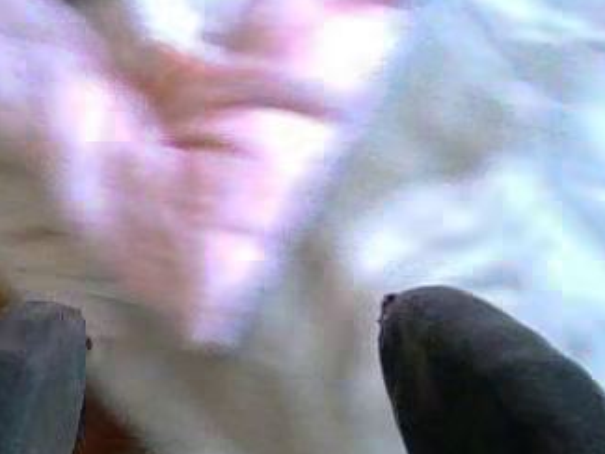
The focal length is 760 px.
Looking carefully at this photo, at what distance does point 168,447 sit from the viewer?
0.251m

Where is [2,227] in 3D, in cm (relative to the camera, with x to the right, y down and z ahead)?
(-10.0, 0.0, 23.9)

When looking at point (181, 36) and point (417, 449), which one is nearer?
point (417, 449)

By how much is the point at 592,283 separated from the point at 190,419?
0.133 metres

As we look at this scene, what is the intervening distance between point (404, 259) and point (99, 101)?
0.325ft

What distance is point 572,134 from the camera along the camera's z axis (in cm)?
23.6

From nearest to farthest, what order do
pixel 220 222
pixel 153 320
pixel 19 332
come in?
pixel 19 332
pixel 220 222
pixel 153 320

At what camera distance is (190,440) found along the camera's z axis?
0.815 feet

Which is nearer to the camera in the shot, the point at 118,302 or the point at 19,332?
the point at 19,332

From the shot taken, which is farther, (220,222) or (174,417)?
(174,417)

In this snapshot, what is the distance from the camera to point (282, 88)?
0.207 meters

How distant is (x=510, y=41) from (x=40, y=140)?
141 mm

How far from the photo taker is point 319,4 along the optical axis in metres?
0.211

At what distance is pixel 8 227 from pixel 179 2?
9.3 centimetres

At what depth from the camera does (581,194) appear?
0.237 meters

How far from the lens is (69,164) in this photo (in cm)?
20.6

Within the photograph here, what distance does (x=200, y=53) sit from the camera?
0.679 feet

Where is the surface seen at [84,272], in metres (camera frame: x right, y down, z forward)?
(-0.070, 0.014, 0.230)

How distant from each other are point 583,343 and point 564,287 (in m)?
0.018

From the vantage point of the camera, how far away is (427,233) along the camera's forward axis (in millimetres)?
226

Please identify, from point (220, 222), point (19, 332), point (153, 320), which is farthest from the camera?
point (153, 320)

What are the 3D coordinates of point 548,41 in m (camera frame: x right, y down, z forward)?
(0.071, -0.054, 0.236)
